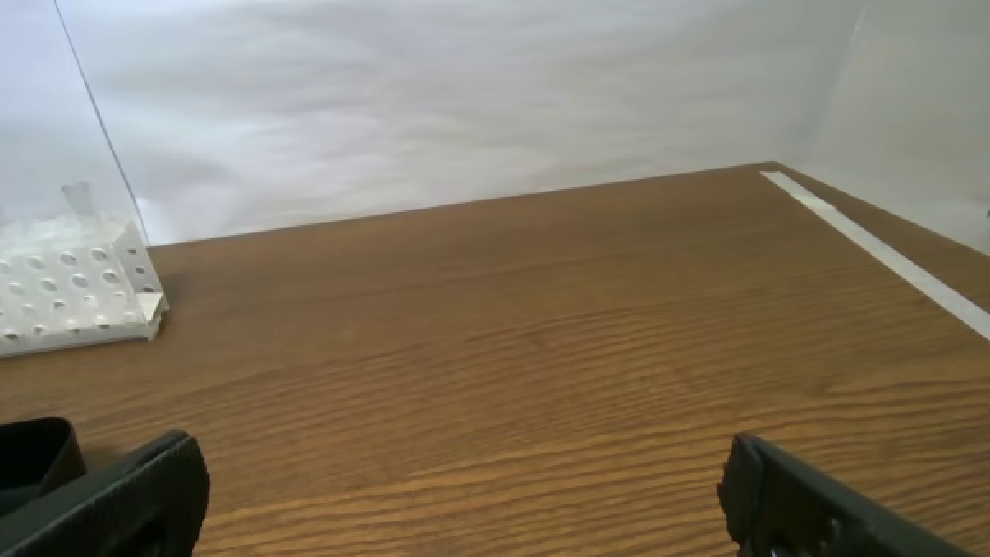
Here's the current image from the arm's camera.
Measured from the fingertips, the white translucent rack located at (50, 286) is 0.448 m away.
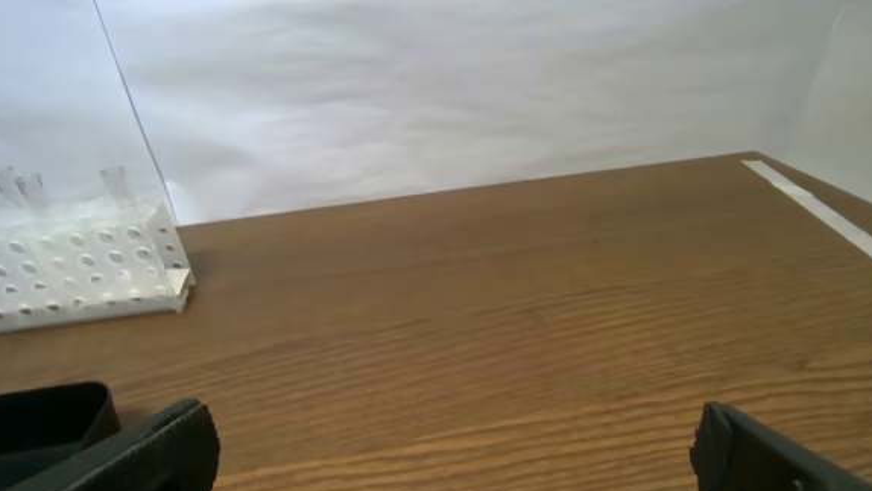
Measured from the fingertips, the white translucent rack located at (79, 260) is 0.447 m away.
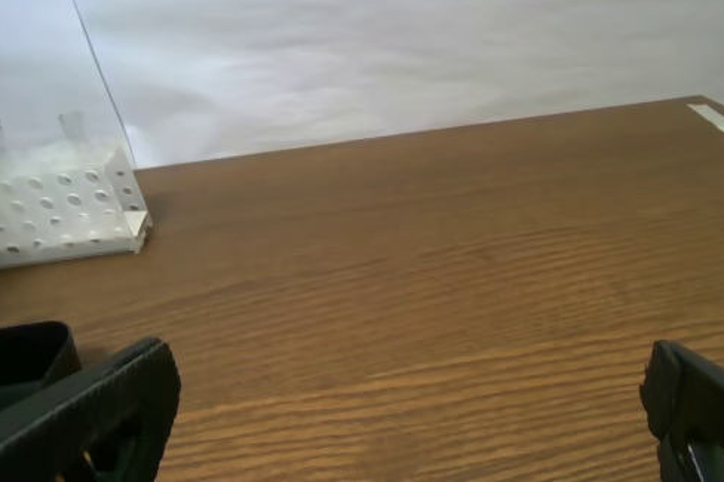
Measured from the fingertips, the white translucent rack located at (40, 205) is 0.448 m away.
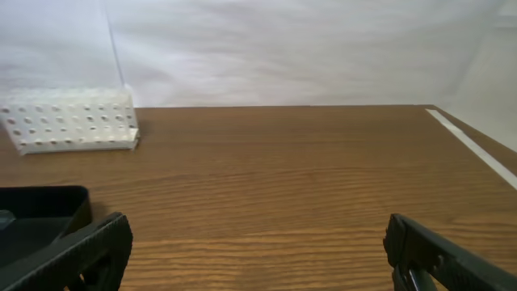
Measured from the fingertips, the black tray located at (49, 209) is 0.333 m away.
